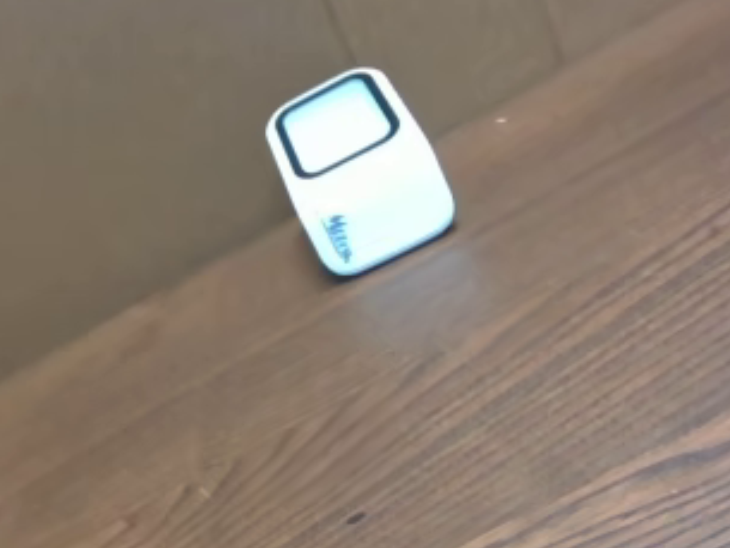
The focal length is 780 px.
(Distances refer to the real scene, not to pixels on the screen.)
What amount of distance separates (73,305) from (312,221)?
0.871ft

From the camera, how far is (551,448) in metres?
0.322

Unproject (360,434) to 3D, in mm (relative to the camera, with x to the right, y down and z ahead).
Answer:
(-3, 77, 374)

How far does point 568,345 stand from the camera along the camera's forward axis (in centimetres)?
37.0

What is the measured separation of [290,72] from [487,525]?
39.6 centimetres

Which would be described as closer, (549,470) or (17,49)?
(549,470)

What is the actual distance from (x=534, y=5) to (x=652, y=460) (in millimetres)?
421

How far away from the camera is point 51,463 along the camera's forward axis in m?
0.466

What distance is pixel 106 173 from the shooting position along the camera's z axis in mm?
591

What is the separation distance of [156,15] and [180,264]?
0.196 metres

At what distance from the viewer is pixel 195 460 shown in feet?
1.343

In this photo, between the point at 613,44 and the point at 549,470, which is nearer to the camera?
the point at 549,470

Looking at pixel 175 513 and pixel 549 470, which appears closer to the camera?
pixel 549 470

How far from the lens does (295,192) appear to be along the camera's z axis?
48.8 centimetres

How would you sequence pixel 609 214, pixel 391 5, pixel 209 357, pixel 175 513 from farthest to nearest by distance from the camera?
pixel 391 5
pixel 209 357
pixel 609 214
pixel 175 513

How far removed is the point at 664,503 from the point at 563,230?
19.8cm

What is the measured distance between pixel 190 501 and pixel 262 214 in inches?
11.88

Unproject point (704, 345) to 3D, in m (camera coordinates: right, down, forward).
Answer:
(0.136, 0.030, 0.338)

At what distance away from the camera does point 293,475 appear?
369mm

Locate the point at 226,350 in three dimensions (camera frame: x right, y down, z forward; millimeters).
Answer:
(-91, 50, 494)

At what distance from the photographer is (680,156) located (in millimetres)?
464

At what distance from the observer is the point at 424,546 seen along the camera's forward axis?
0.305 m

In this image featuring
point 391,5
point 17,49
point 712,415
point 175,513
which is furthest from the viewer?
point 391,5
